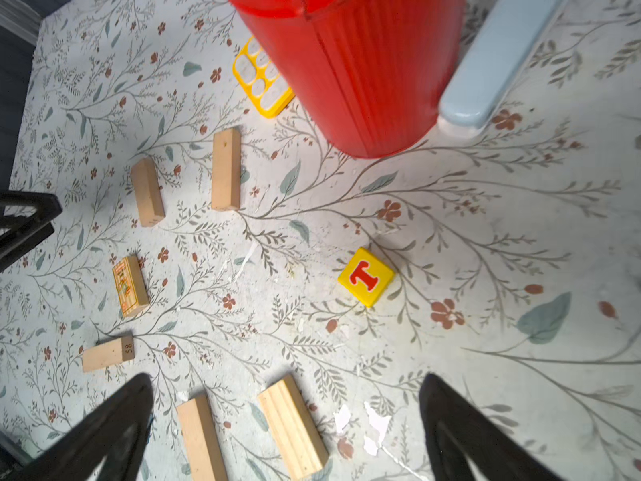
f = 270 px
Q1. Camera-to-spot at pixel (515, 115) range? (in mm) Answer in JSON.
A1. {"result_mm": 193}

Q2. Okay, the spot at pixel (188, 378) versus the spot at pixel (590, 370): which one's closer to the camera? Answer in JSON.
A2. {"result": "spot at pixel (590, 370)"}

Q3. For this image, determine the depth of the yellow cube at pixel (366, 277). (in mm) Answer in JSON.
A3. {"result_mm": 192}

Q4. Which one is farther, camera-wise: the spot at pixel (144, 155) or the spot at pixel (550, 298)? Answer in JSON.
A4. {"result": "spot at pixel (144, 155)"}

Q5. Depth to the spot at pixel (527, 57), please. (in mm) Answer in JSON.
A5. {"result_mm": 160}

